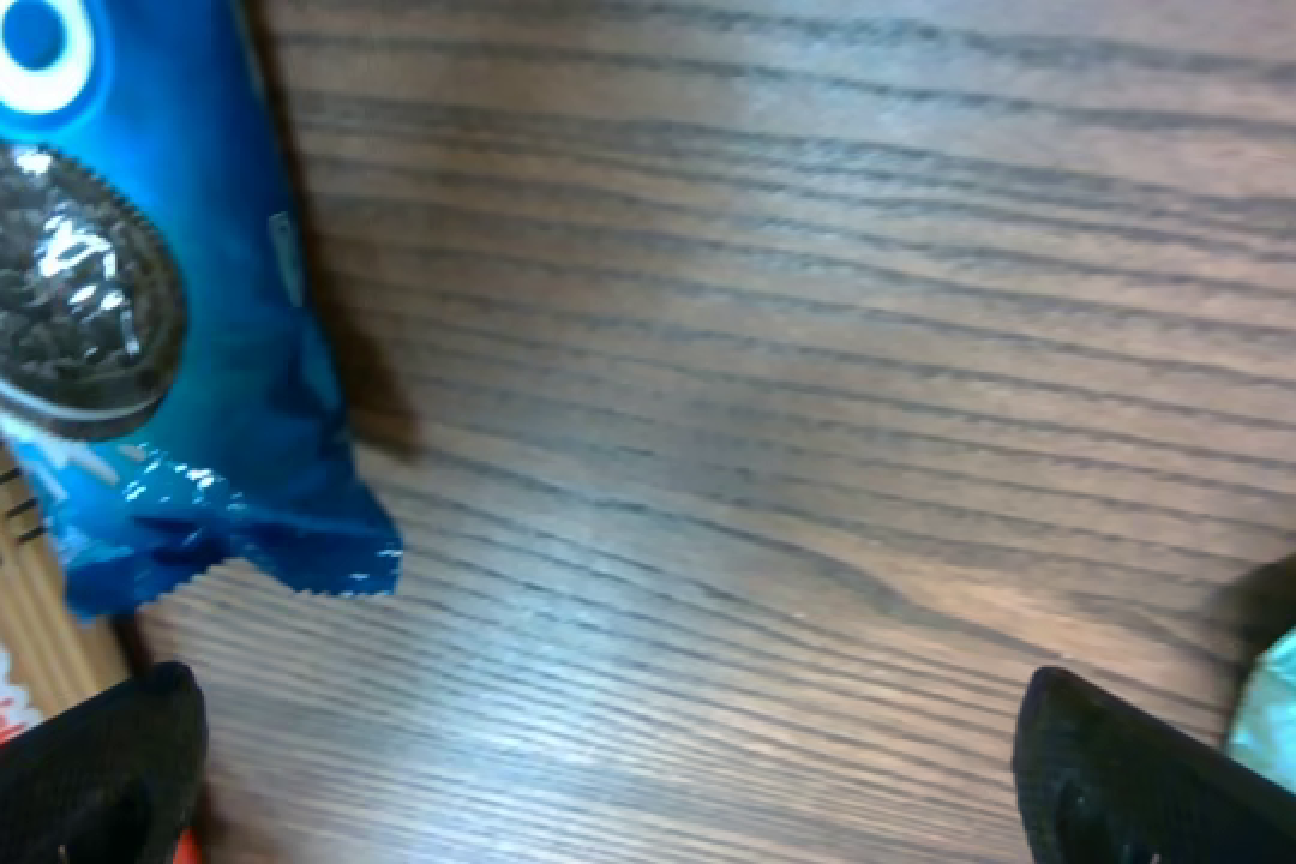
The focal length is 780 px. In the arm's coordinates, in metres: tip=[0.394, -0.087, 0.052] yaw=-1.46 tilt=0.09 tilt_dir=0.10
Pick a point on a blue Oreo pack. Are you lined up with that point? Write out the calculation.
Blue Oreo pack: at (75, 116)
Going straight down, the gripper lands at: (594, 497)
Offset right in the picture ≈ -0.064 m
Offset up in the picture ≈ 0.067 m
Picture right, in the arm's axes = (cos(yaw), sin(yaw)) = (cos(-1.46), sin(-1.46)) = (0.111, -0.994)
Picture up, in the arm's axes = (-sin(yaw), cos(yaw)) = (0.994, 0.111)
Move = offset right * picture right + offset up * picture up = -0.064 * (0.111, -0.994) + 0.067 * (0.994, 0.111) = (0.059, 0.071) m
Target = tip + move = (0.394, -0.087) + (0.059, 0.071) = (0.453, -0.016) m
Distance to move = sqrt(0.059^2 + 0.071^2) = 0.092 m
Lined up (within 0.02 m)? 0.092 >= 0.02, so no
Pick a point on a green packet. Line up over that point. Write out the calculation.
Green packet: at (1270, 733)
Going straight down, the gripper lands at: (594, 497)
Offset right in the picture ≈ 0.134 m
Offset up in the picture ≈ -0.043 m
Picture right, in the arm's axes = (cos(yaw), sin(yaw)) = (cos(-1.46), sin(-1.46)) = (0.111, -0.994)
Picture up, in the arm's axes = (-sin(yaw), cos(yaw)) = (0.994, 0.111)
Move = offset right * picture right + offset up * picture up = 0.134 * (0.111, -0.994) + (-0.043) * (0.994, 0.111) = (-0.028, -0.138) m
Target = tip + move = (0.394, -0.087) + (-0.028, -0.138) = (0.366, -0.225) m
Distance to move = sqrt((-0.028)^2 + (-0.138)^2) = 0.141 m
Lined up before the move (within 0.02 m)? 0.141 >= 0.02, so no
